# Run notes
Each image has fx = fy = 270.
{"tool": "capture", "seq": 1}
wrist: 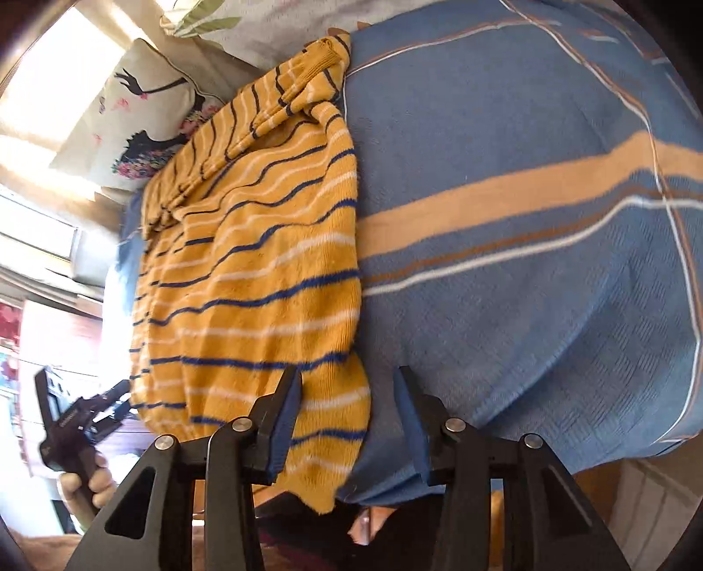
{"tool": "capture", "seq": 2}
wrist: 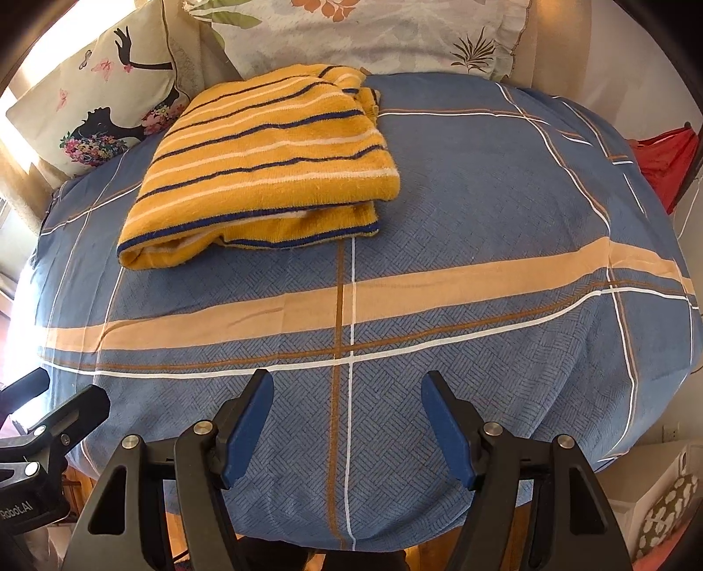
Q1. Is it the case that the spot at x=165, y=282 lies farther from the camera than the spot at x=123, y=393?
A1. yes

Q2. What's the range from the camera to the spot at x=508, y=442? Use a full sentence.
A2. The spot at x=508, y=442 appears at a camera distance of 6.4 cm.

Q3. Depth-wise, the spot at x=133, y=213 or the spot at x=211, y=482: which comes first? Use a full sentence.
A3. Weighing the spot at x=133, y=213 against the spot at x=211, y=482 for camera distance, the nearer is the spot at x=211, y=482.

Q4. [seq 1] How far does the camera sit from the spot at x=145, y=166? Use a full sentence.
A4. Along the camera's viewing axis, the spot at x=145, y=166 is 42.0 cm out.

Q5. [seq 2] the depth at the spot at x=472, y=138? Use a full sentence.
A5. The spot at x=472, y=138 is at a depth of 20.4 cm.

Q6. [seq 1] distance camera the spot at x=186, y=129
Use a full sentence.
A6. Along the camera's viewing axis, the spot at x=186, y=129 is 38.9 cm out.

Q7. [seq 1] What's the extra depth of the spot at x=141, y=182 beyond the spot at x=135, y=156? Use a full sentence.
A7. The additional distance from the camera to the spot at x=141, y=182, beyond the spot at x=135, y=156, is 9.0 cm.

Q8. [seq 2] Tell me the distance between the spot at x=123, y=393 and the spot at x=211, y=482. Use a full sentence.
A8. As the crow flies, the spot at x=123, y=393 to the spot at x=211, y=482 is 15.4 cm.

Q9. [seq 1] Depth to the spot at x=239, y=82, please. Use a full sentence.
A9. The range from the camera to the spot at x=239, y=82 is 38.7 cm.

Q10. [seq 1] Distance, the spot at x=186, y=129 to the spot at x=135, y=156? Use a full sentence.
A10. The actual distance between the spot at x=186, y=129 and the spot at x=135, y=156 is close to 13.2 cm.

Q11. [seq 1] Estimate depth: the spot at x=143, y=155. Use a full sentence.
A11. The spot at x=143, y=155 appears at a camera distance of 38.8 cm.

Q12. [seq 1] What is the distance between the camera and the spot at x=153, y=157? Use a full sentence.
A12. From where the picture was taken, the spot at x=153, y=157 is about 40.8 cm away.

